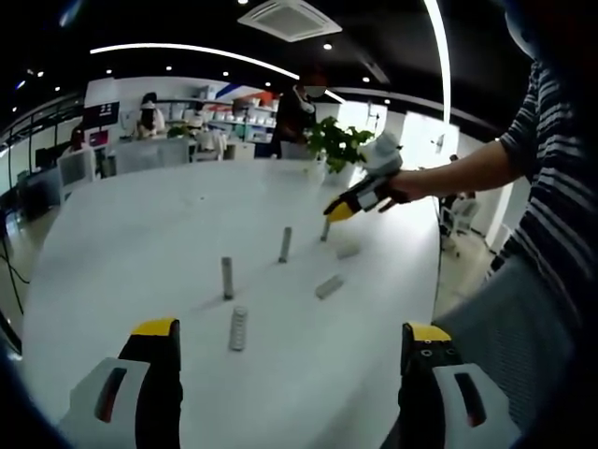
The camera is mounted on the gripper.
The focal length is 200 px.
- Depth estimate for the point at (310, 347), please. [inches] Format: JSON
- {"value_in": 7.3}
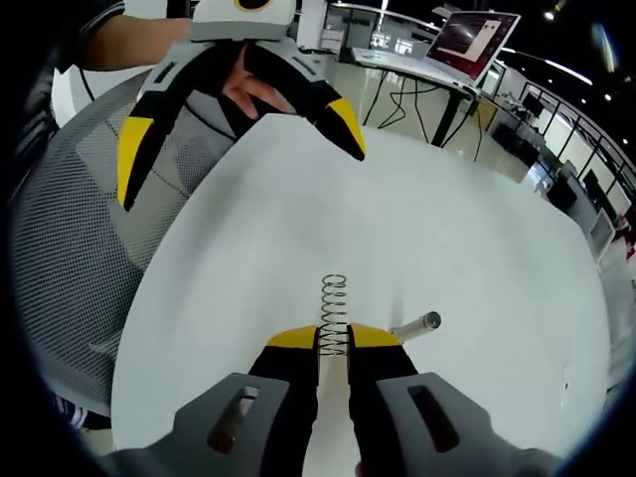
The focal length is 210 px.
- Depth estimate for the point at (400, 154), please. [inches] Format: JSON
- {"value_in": 12.5}
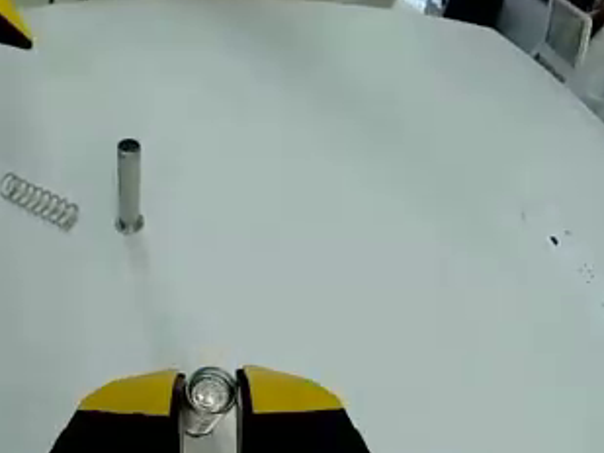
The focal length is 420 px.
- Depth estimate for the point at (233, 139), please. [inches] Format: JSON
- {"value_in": 11.7}
